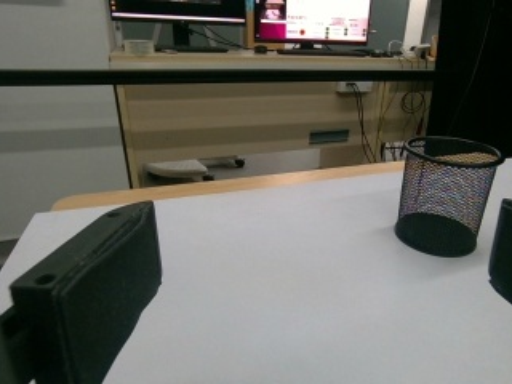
<question>If the wrist rolled 180 degrees so the camera is upside down, would the computer monitor seen at (306, 23) show up to the right or left of the cup seen at (452, 164)?
a: left
b: right</question>
<answer>b</answer>
<question>Switching sharp focus from the cup seen at (452, 164) to the computer monitor seen at (306, 23), should the focus distance move farther or nearer?
a: farther
b: nearer</question>
<answer>a</answer>
<question>If a line-scan sensor read this frame column by column starting from the right edge, which would it capture first, the cup seen at (452, 164) or the computer monitor seen at (306, 23)?
a: the cup
b: the computer monitor</question>
<answer>a</answer>
<question>If you slide a card upward over the picture from the bottom, which of the computer monitor seen at (306, 23) or the cup seen at (452, 164) disappears sooner?
a: the computer monitor
b: the cup</question>
<answer>b</answer>
